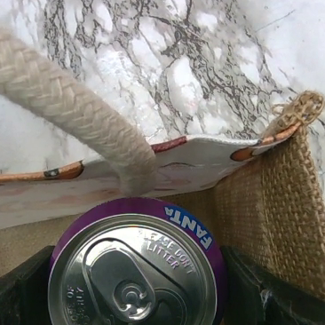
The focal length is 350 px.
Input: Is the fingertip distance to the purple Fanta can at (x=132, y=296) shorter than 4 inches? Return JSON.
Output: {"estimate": true}
